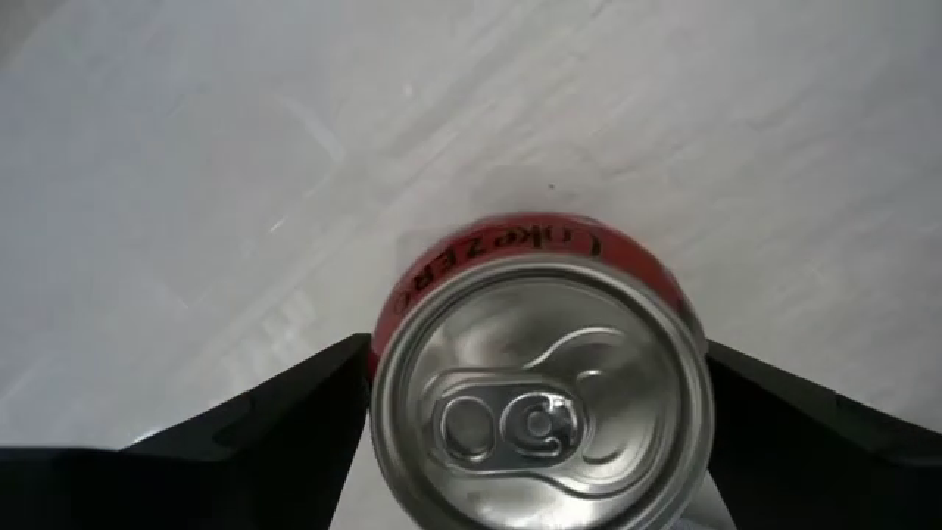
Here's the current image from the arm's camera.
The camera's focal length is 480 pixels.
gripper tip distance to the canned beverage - 1.3in
